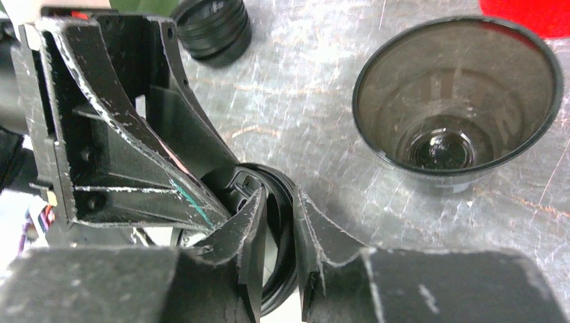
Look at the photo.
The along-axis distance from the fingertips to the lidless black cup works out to 7.9 centimetres.
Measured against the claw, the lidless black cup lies right.
